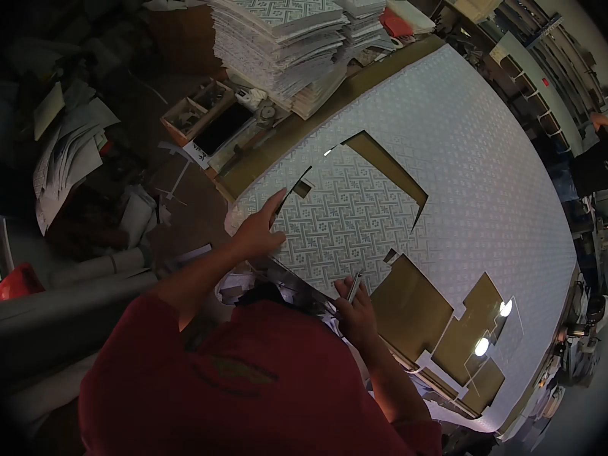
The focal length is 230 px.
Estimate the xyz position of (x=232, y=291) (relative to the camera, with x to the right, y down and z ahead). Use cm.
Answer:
(-41.8, 37.5, 128.9)

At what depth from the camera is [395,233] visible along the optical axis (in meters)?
0.521

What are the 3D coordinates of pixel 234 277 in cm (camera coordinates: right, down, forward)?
(-41.2, 29.2, 131.6)

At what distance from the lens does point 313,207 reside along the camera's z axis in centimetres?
50.3

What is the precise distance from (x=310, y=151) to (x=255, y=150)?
0.135m

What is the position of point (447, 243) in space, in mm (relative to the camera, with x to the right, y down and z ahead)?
(385, 43, 543)

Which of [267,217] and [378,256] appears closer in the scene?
[267,217]

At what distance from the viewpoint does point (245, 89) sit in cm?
54.7

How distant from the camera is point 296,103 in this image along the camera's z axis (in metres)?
0.509

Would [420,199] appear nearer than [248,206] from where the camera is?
No

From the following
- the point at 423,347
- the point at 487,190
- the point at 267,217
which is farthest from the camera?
the point at 487,190

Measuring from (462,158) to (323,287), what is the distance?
1.935ft

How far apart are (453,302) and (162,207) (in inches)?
64.06

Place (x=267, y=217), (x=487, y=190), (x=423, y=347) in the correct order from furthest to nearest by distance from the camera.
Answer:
(x=487, y=190) → (x=423, y=347) → (x=267, y=217)

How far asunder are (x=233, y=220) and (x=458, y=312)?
647 millimetres

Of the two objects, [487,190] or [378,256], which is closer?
[378,256]

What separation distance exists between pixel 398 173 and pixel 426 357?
1.632 ft

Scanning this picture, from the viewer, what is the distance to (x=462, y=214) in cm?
56.4

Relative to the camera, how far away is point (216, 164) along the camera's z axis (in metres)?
0.521

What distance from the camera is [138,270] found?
3.876 ft

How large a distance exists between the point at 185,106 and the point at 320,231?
0.513 meters

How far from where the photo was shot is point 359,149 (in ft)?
1.790

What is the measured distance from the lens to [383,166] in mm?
547
